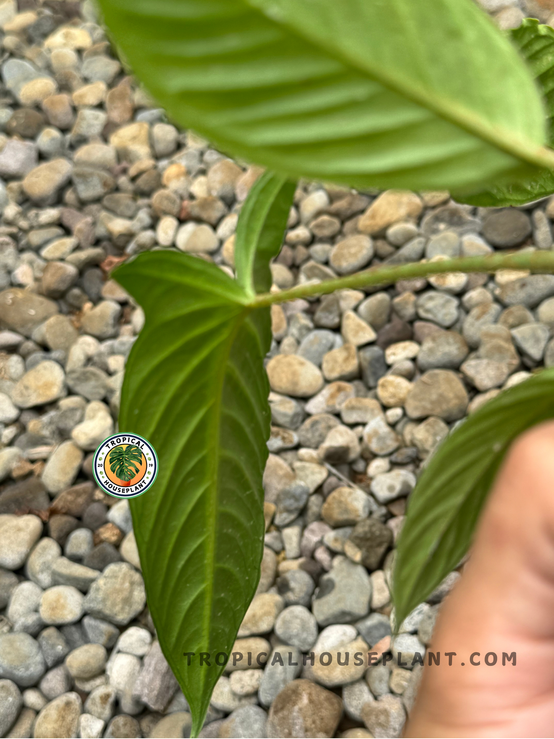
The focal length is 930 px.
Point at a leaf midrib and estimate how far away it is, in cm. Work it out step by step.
Pixel: (214, 476)
Endpoints: (205, 642), (246, 308)
Size in pixels = sqrt((246 - 205)^2 + (642 - 308)^2) = 337 px
Actual size: about 10.0 cm
Depth = focal length * actual size / size in pixels = 930 * 10.0 / 337 = 27.6 cm
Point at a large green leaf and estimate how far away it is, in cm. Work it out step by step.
Pixel: (205, 439)
Endpoints: (196, 731), (267, 173)
Size in pixels = sqrt((267 - 196)^2 + (731 - 173)^2) = 562 px
Actual size: about 16.6 cm
Depth = focal length * actual size / size in pixels = 930 * 16.6 / 562 = 27.5 cm
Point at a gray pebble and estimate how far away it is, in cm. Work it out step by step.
Pixel: (342, 593)
Endpoints: (325, 625), (357, 564)
Size in pixels = sqrt((357 - 325)^2 + (625 - 564)^2) = 69 px
Actual size: about 3.2 cm
Depth = focal length * actual size / size in pixels = 930 * 3.2 / 69 = 43.1 cm
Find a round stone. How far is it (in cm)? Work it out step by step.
Pixel: (437, 396)
Endpoints: (405, 400), (467, 393)
Size in pixels = sqrt((467 - 405)^2 + (400 - 393)^2) = 62 px
Actual size: about 3.2 cm
Depth = focal length * actual size / size in pixels = 930 * 3.2 / 62 = 48.0 cm
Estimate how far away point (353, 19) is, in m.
0.18
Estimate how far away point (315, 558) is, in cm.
45.5
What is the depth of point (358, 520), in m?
0.45
